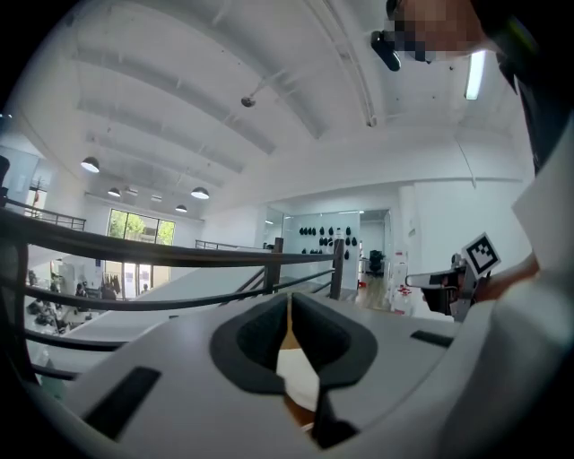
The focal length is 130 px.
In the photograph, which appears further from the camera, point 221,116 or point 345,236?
point 345,236

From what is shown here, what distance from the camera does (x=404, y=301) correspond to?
153.2 cm

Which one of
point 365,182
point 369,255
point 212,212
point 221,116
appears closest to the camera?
point 365,182

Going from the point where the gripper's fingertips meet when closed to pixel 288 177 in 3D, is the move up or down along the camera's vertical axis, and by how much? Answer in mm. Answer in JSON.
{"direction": "up", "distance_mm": 1272}

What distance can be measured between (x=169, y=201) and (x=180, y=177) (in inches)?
53.28

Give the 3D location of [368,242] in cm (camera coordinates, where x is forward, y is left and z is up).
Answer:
(453.7, -299.7, -55.2)

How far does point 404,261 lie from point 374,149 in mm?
2259

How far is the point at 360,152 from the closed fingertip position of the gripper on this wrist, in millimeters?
2818

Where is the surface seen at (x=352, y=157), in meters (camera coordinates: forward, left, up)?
(2.218, -1.216, 1.319)

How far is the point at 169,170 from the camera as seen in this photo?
3506mm

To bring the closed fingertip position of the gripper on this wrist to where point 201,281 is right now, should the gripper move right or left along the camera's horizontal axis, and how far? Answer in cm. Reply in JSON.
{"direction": "left", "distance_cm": 124.8}

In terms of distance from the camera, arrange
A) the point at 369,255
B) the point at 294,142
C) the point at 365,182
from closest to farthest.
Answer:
the point at 365,182 < the point at 294,142 < the point at 369,255

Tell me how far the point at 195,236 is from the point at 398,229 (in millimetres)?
7931

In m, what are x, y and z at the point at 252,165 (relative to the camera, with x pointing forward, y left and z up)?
(4.221, 1.157, 2.093)

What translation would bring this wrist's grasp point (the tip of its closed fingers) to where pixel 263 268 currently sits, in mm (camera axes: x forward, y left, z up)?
(2619, 504, -803)

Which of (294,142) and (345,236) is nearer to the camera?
(294,142)

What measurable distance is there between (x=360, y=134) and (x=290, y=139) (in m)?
1.70

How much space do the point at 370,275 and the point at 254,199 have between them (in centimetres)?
495.0

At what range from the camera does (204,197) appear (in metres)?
3.52

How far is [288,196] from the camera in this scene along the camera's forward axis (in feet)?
9.83

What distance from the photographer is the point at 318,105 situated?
201.6 centimetres

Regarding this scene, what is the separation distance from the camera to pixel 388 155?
179.4 cm

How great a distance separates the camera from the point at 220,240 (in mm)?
4672

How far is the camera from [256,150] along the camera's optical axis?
3.49 metres

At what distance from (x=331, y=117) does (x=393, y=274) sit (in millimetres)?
3491

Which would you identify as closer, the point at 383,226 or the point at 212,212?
the point at 383,226

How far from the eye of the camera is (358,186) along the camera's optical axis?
2080mm
